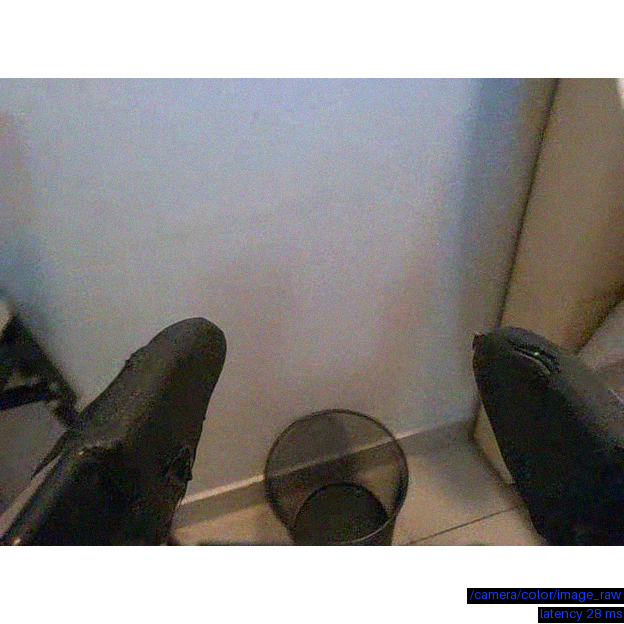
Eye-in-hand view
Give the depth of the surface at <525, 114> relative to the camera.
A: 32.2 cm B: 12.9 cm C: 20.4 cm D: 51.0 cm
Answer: D
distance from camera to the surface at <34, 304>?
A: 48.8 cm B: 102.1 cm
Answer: A
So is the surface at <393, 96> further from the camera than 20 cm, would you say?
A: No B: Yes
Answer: B
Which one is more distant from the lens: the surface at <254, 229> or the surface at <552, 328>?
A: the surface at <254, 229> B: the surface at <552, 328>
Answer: B
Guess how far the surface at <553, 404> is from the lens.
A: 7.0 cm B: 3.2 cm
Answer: A
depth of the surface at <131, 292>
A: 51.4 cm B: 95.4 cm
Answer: A
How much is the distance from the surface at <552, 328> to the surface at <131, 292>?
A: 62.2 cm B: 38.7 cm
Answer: A
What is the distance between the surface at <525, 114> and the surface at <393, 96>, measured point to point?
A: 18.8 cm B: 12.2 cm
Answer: A
